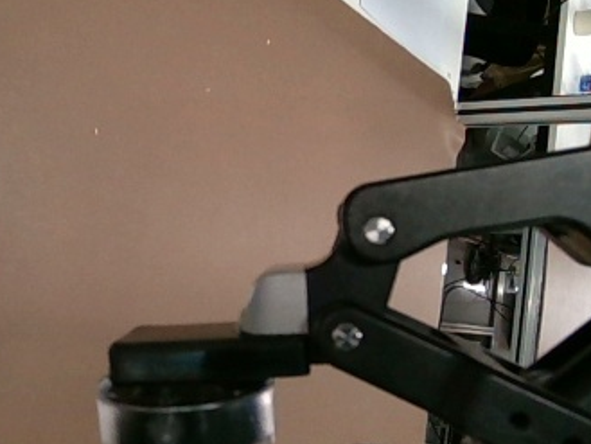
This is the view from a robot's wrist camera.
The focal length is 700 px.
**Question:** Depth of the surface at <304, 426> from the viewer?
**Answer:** 97.1 centimetres.

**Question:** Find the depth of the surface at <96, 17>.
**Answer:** 62.5 centimetres.

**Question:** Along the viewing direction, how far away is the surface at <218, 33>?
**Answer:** 77.1 centimetres.

